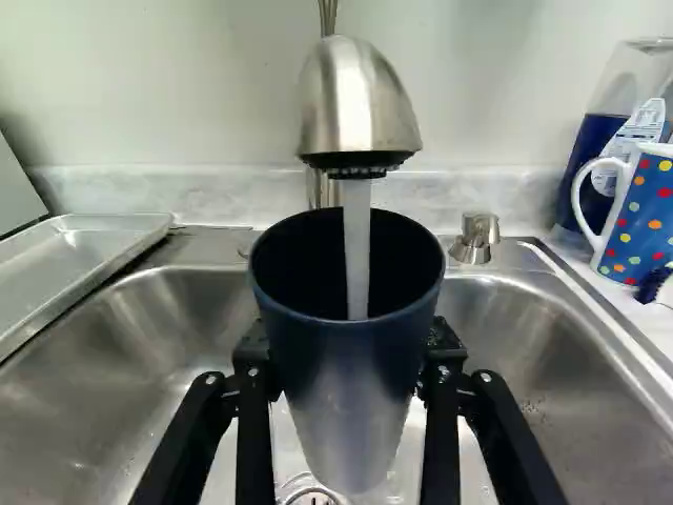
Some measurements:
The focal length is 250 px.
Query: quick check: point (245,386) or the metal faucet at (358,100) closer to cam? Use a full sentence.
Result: In this photo, of point (245,386) and the metal faucet at (358,100), the one closer to the camera is the metal faucet at (358,100).
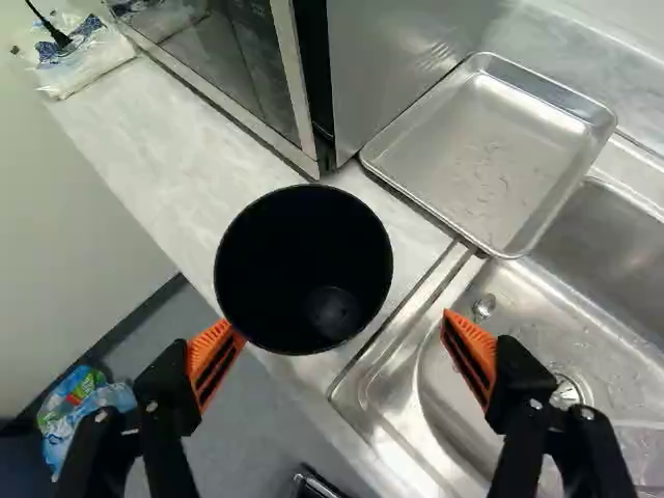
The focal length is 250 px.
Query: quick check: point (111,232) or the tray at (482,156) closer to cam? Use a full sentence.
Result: In this photo, of point (111,232) and the tray at (482,156), the one closer to the camera is the tray at (482,156).
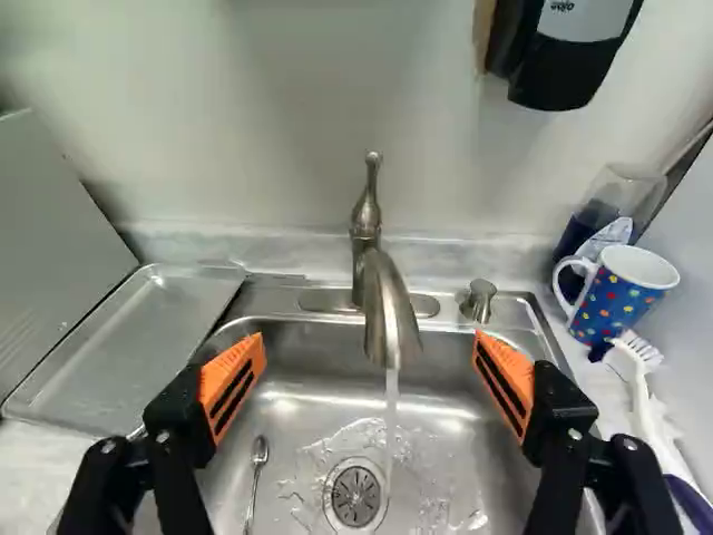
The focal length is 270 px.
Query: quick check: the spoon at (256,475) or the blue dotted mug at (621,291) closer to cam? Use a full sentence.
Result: In this photo, of the spoon at (256,475) and the blue dotted mug at (621,291), the one closer to the camera is the blue dotted mug.
